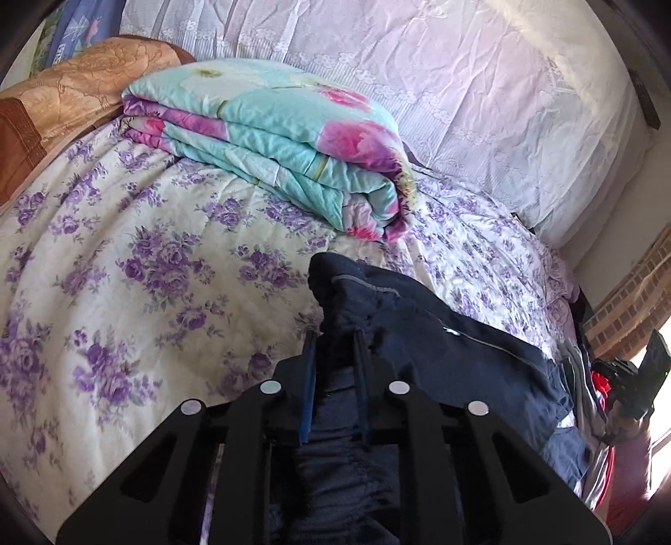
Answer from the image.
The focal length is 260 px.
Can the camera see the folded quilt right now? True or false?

True

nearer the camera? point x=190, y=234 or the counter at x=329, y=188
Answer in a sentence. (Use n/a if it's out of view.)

n/a

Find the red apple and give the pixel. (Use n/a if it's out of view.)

n/a

